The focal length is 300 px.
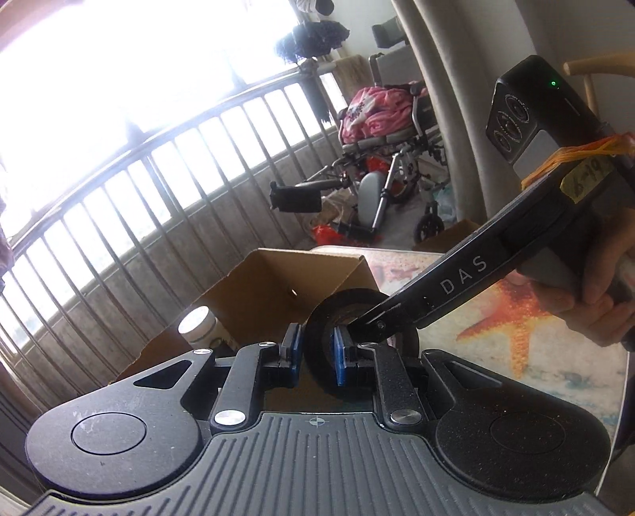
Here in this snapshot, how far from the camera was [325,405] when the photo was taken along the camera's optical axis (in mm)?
220

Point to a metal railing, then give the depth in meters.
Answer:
(159, 179), 1.356 meters

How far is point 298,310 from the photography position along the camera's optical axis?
0.433 metres

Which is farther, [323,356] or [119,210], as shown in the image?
[119,210]

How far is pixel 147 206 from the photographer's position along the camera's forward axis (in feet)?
4.491

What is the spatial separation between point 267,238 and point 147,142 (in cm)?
89.5

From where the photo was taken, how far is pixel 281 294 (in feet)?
1.375

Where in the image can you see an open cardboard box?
(278, 286)

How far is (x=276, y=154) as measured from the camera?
1.659 metres

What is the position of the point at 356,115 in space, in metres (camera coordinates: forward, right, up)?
(1.169, 0.154, 0.630)

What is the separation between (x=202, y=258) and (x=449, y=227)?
4.227 ft

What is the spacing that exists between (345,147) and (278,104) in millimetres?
591

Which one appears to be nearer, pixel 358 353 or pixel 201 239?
pixel 358 353

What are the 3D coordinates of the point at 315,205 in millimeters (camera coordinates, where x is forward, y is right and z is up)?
(1158, -22, 219)

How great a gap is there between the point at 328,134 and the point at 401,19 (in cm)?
102.7

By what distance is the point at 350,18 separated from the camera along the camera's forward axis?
1330 mm

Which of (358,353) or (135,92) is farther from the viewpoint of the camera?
(135,92)

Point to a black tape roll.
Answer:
[349,298]

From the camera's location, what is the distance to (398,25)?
46.31 inches

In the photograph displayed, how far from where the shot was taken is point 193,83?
4.303 feet

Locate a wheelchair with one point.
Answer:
(381, 159)
